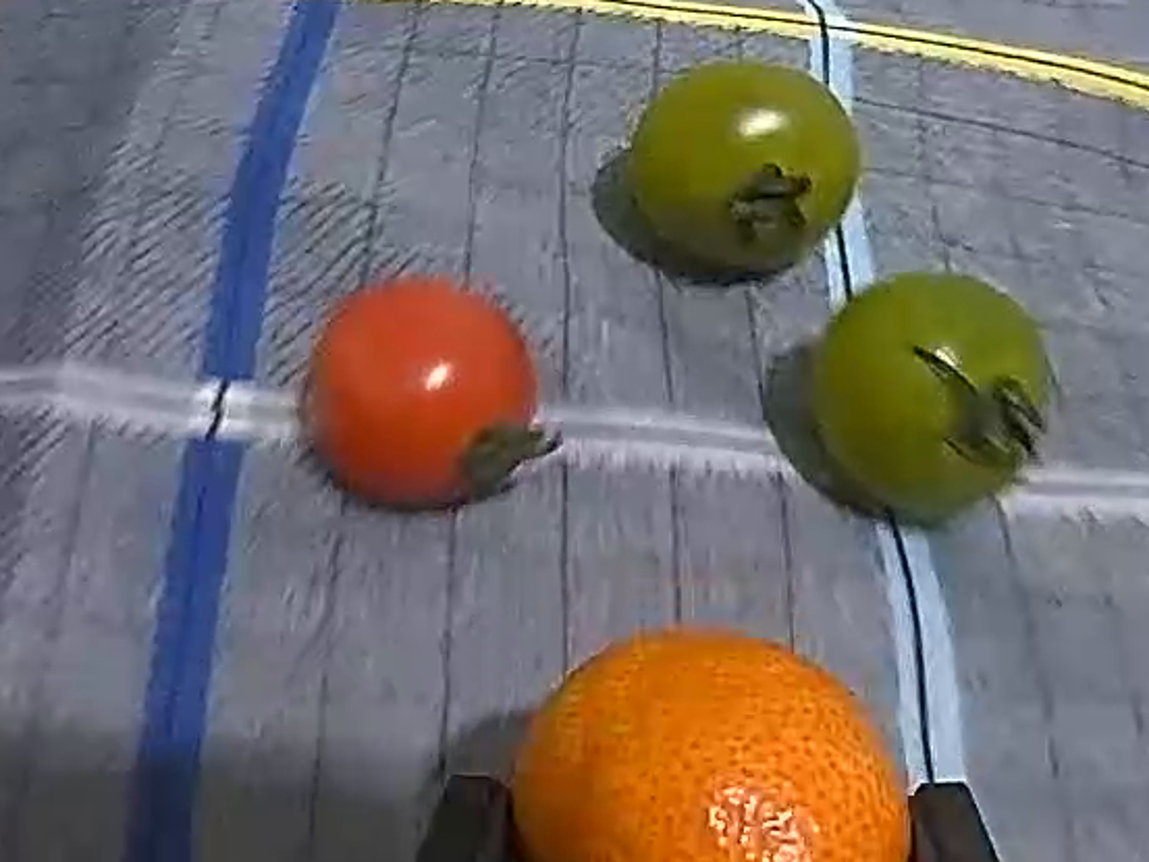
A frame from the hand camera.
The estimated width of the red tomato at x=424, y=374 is 32 mm.
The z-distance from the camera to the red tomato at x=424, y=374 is 163 mm.
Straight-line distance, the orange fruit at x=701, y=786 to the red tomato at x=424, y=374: 79 mm.
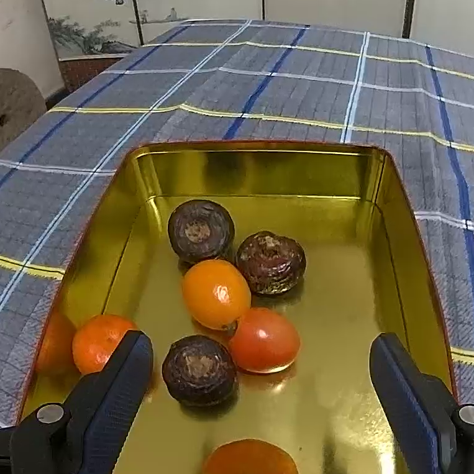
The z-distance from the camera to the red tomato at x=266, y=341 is 171 mm.
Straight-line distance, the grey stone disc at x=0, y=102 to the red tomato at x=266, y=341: 1555 mm.
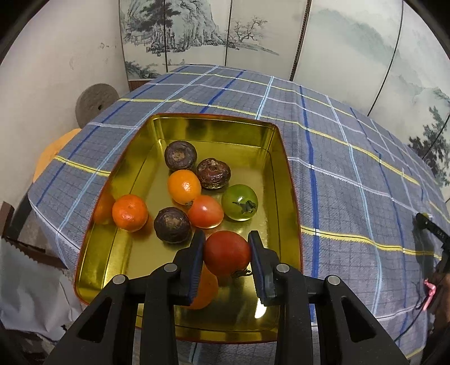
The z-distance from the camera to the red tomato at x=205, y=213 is 154 mm.
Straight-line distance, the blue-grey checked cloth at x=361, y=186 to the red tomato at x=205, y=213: 263 mm.
